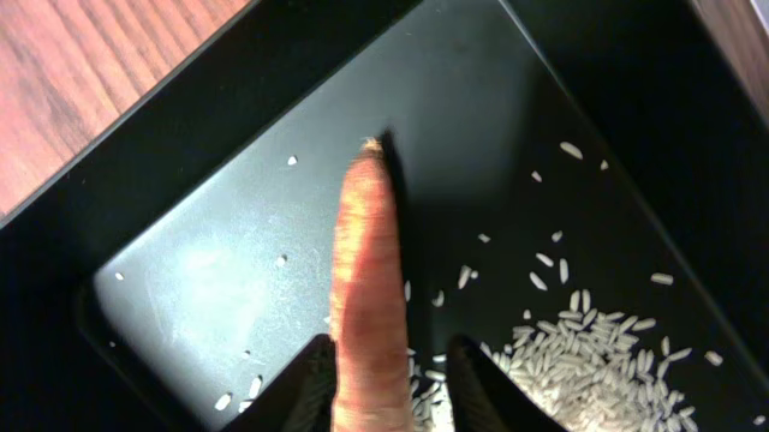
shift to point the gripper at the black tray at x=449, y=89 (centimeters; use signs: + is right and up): (2, 6)
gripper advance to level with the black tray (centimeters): 5
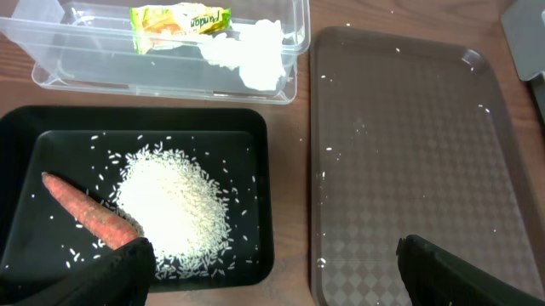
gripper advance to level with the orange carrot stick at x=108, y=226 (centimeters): 13
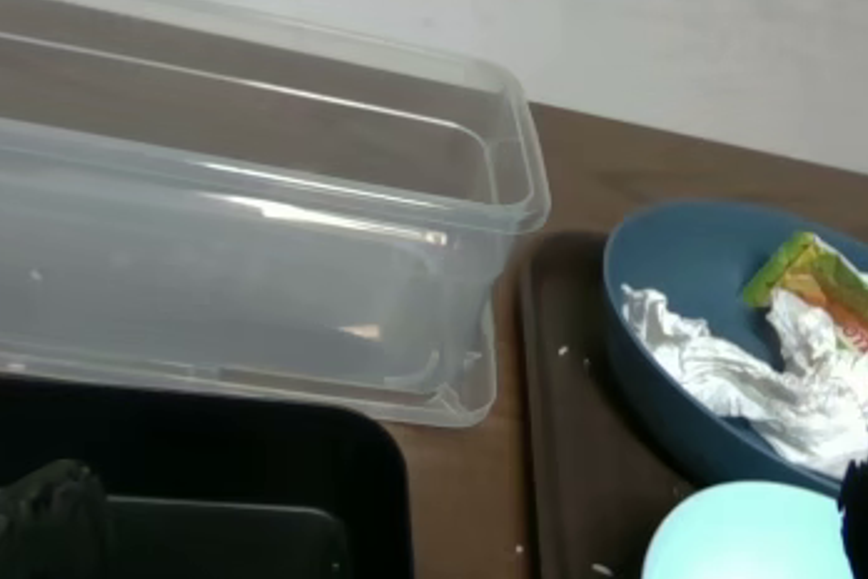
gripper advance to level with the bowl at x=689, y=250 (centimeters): 31
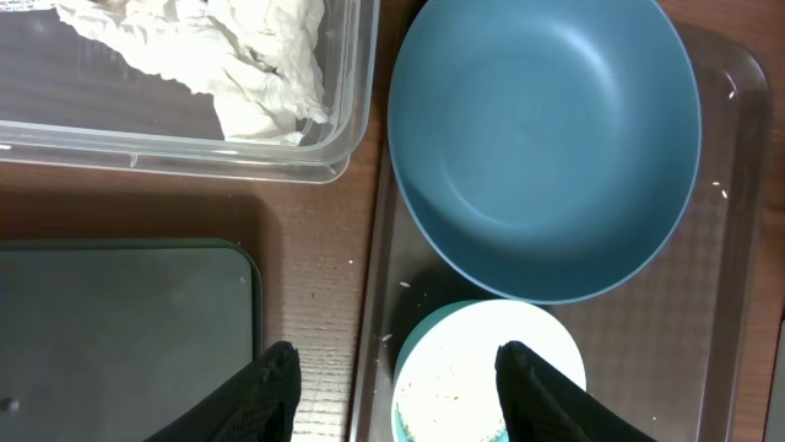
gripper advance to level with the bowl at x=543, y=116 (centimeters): 21
